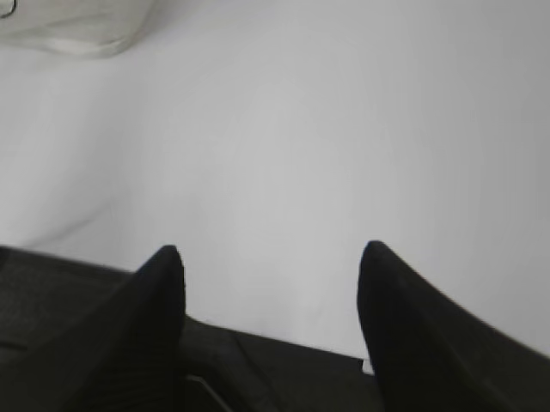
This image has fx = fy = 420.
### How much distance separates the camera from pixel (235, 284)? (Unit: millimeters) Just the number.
290

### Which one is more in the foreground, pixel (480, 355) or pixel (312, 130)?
pixel (480, 355)

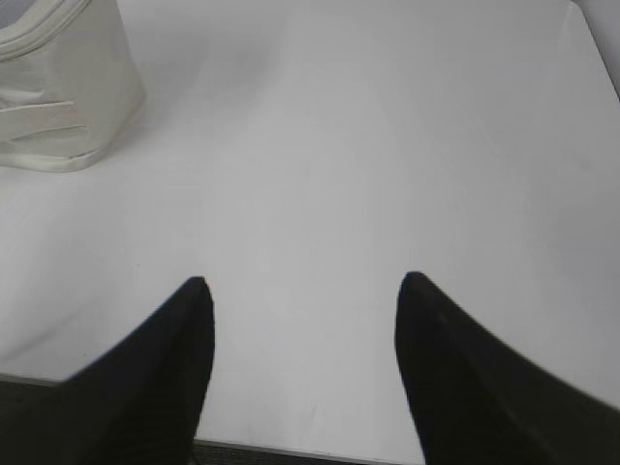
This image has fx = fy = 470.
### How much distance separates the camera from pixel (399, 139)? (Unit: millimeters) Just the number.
412

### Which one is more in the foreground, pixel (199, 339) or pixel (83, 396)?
pixel (83, 396)

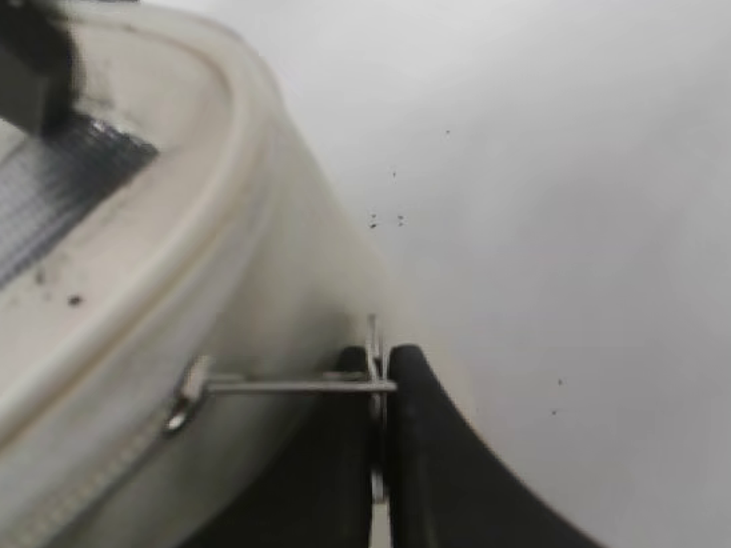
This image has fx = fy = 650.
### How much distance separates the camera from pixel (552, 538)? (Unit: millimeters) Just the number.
65

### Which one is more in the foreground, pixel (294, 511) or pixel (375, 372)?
pixel (294, 511)

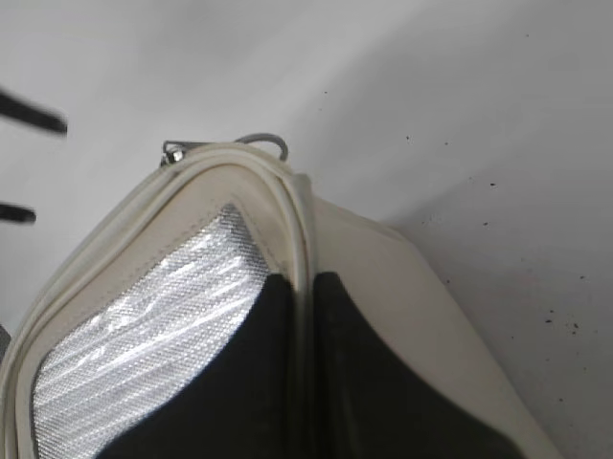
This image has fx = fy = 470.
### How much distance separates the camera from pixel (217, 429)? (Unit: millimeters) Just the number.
60

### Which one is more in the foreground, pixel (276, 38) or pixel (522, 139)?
pixel (522, 139)

